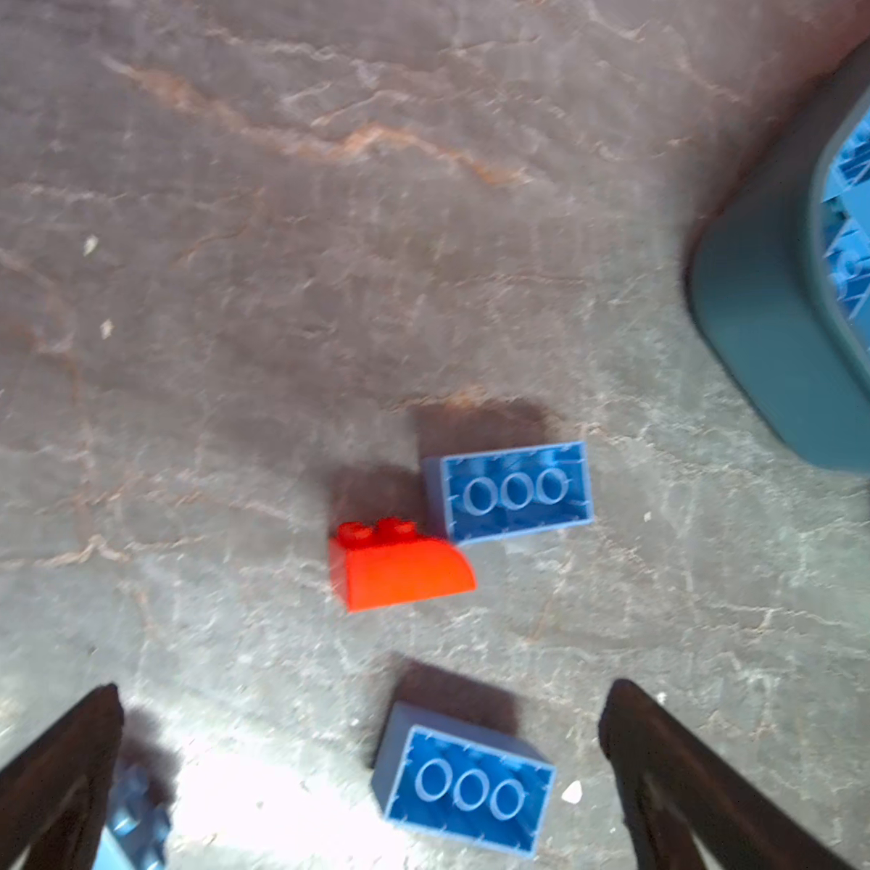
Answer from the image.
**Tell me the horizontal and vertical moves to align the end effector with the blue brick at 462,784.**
Right by 4.0 centimeters, down by 11.1 centimeters.

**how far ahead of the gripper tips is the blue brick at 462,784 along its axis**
About 5.0 centimeters.

